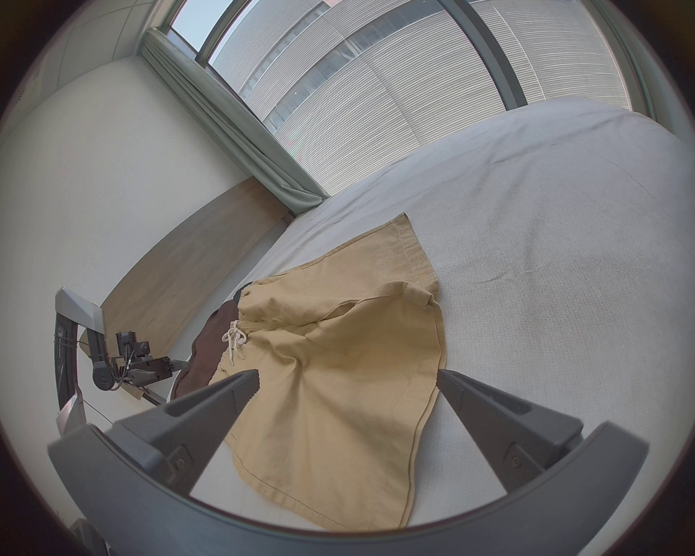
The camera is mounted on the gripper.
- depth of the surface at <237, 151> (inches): 39.6
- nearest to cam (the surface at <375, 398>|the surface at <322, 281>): surface at <375, 398>
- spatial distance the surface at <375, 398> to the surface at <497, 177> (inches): 15.3
